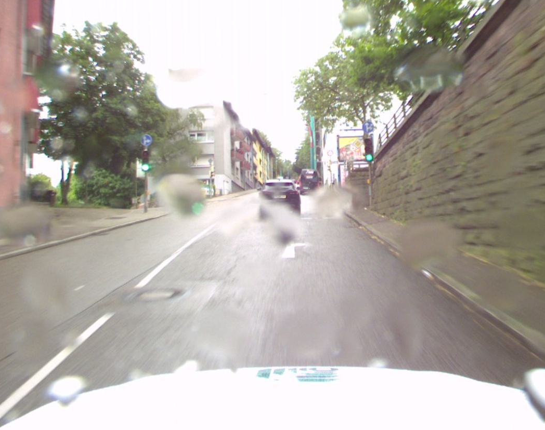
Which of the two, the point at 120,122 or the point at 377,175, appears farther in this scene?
the point at 120,122

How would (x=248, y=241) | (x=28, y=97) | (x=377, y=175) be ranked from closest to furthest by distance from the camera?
(x=248, y=241), (x=28, y=97), (x=377, y=175)

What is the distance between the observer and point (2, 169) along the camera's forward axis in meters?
15.2

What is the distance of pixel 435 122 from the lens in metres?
13.1

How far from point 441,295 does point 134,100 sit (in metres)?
28.9

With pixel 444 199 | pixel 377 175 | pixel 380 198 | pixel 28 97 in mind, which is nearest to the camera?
pixel 444 199

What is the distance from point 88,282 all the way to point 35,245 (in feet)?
21.2

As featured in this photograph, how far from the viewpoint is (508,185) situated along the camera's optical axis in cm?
798

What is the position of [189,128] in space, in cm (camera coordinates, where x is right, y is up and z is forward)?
(-877, 932, 5402)

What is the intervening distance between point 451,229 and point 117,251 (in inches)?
301

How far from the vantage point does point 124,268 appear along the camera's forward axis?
925 centimetres

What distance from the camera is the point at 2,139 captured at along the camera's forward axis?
49.6 feet

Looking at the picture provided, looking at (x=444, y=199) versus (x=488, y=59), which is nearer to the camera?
(x=488, y=59)

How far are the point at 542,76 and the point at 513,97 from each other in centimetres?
103

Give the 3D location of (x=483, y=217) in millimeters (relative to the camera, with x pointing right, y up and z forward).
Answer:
(3786, -24, 8895)

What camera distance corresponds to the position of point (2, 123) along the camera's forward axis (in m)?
15.1

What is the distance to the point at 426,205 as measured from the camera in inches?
513

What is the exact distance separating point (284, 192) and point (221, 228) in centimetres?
518

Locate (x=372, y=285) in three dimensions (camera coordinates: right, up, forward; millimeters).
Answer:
(1463, -991, 7380)

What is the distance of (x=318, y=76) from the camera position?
26.1m

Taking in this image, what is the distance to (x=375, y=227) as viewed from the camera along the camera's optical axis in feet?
50.1

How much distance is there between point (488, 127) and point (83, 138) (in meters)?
34.1

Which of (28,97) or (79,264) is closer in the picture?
(79,264)
